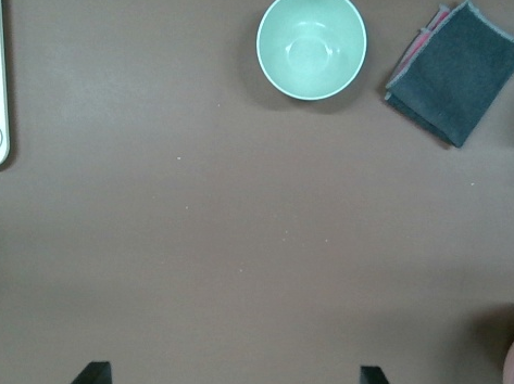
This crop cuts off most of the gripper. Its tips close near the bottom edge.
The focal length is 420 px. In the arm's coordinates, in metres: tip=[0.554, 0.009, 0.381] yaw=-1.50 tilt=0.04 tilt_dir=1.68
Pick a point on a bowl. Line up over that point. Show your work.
Bowl: pixel (311, 35)
Going straight down, the gripper lands at: (267, 233)
Gap right in the image ≈ 0.055 m
Gap up in the image ≈ 0.238 m
Image right, in the arm's axes = (cos(yaw), sin(yaw)) = (cos(-1.50), sin(-1.50)) = (0.071, -0.997)
Image up, in the arm's axes = (-sin(yaw), cos(yaw)) = (0.997, 0.071)
Move = gap right × image right + gap up × image up = 0.055 × (0.071, -0.997) + 0.238 × (0.997, 0.071) = (0.241, -0.038) m
Target = tip + move = (0.554, 0.009) + (0.241, -0.038) = (0.795, -0.029) m
Length of the move = √(0.241² + (-0.038)²) = 0.244 m
Lined up before the move (within 0.02 m)? 0.244 ≥ 0.02, so no
